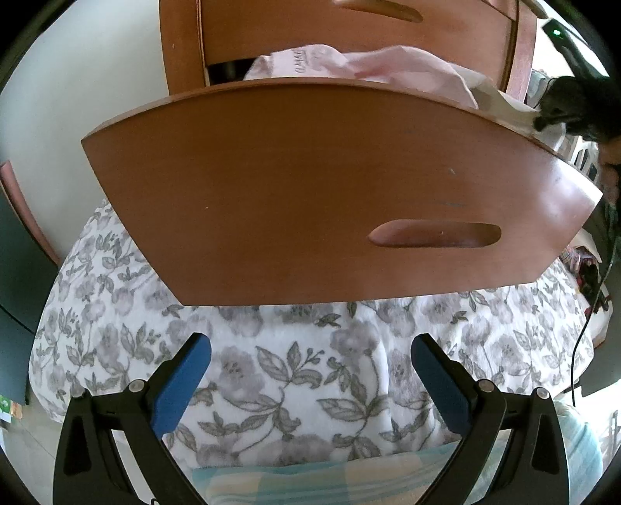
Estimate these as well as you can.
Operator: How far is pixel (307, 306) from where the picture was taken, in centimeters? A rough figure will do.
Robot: About 31 cm.
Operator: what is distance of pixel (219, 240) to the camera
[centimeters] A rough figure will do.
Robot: Pixel (219, 240) sits about 12 cm away.
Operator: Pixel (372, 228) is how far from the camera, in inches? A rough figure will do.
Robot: Around 5 in.
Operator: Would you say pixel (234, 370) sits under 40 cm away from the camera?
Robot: Yes
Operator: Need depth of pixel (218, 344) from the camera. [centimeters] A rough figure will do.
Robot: The camera is 27 cm from pixel (218, 344).
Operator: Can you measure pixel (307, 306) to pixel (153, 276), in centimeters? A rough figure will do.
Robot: Around 25 cm, point to point.
